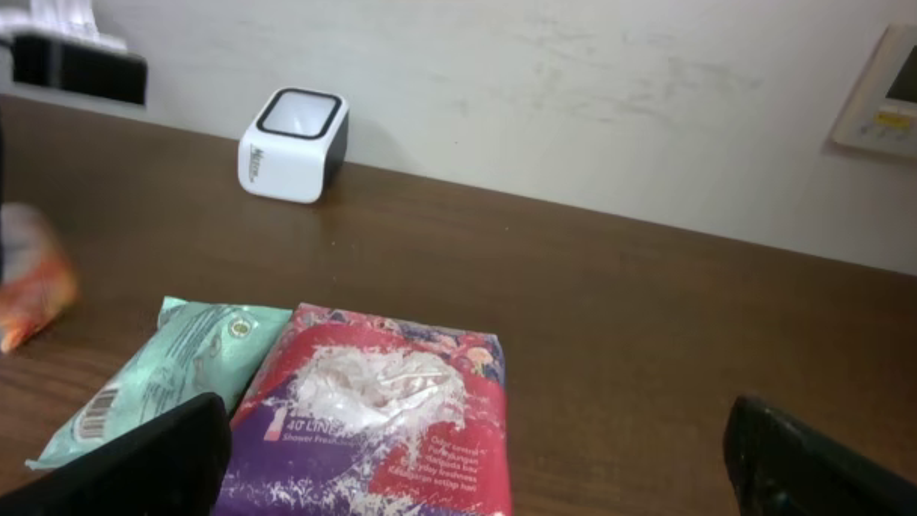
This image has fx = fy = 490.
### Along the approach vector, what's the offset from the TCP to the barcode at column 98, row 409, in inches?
4.2 in along the approach axis.

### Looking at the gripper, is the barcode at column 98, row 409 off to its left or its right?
Going by the photo, left.

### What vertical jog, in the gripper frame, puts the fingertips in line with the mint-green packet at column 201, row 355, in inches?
The gripper should go 3.8 in down.

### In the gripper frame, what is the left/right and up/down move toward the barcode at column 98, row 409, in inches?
Shift 7.1 in left and 3.9 in down.

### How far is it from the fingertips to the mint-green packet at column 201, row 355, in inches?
That's about 9.0 in.

